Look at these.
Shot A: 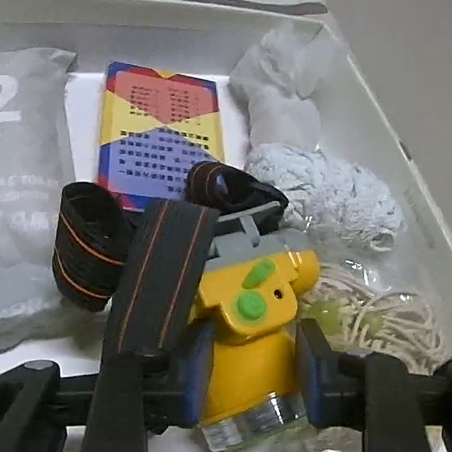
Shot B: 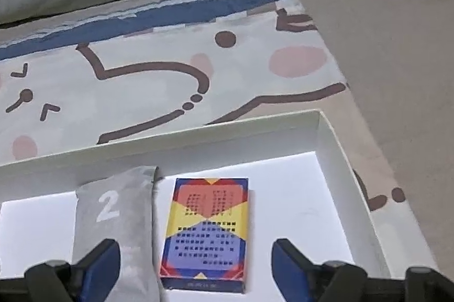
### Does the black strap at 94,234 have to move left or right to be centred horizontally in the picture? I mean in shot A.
Right.

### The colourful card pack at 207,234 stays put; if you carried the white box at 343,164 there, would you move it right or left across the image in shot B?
Left.

